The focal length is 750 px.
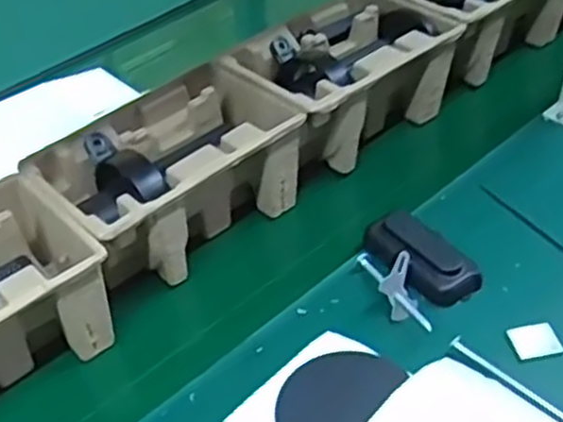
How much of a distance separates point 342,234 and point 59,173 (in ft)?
1.00

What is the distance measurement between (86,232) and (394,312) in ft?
0.84

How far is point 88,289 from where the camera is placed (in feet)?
1.86

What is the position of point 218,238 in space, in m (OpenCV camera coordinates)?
(-0.061, 0.027, 0.724)

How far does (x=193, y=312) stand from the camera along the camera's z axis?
2.294 feet

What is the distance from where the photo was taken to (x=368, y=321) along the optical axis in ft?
2.06

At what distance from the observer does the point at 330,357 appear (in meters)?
0.51

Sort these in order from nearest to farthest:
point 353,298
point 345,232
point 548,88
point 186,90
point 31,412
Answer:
point 31,412, point 353,298, point 186,90, point 345,232, point 548,88

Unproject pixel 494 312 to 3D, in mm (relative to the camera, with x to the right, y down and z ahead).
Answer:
(177, 86, 629)

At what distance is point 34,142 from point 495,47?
1.776 feet

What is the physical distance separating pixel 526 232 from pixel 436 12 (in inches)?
10.62

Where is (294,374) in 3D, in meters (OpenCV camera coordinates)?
(0.008, 0.109, 0.493)

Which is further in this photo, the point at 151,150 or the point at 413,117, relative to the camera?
the point at 413,117

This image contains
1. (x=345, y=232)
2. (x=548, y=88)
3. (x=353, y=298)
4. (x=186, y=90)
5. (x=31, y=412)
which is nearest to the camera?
(x=31, y=412)

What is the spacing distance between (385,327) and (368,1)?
407 millimetres

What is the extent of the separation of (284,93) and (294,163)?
0.219 ft

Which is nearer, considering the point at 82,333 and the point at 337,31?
the point at 82,333

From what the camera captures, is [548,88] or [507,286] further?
[548,88]

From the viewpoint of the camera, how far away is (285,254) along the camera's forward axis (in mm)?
758

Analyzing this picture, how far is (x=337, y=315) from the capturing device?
634mm

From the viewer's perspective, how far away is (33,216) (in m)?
0.64

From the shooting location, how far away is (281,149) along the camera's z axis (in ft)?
2.27

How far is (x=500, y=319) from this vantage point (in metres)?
0.62
